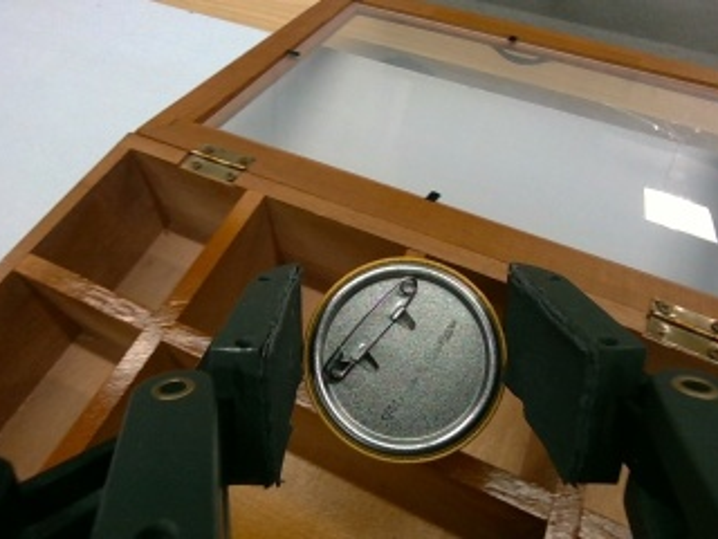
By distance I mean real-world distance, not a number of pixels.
How long would a straight line from the point at column 716, row 165 to the point at column 512, row 57 be? Reply in plain English. The Euclidean distance from the point at column 716, row 165 to the point at column 512, row 57 measures 121mm.
depth from camera for the point at column 555, row 333
Reply in plain English. The scene depth at the point at column 555, row 333 is 76mm.
Distance of the point at column 512, row 57 from camera < 200mm? No.
is the point at column 281, row 122 more distant from the lens than the point at column 373, row 214 Yes.
Say the depth of the point at column 716, row 165. Reply in plain English. The range from the camera to the point at column 716, row 165 is 239mm.
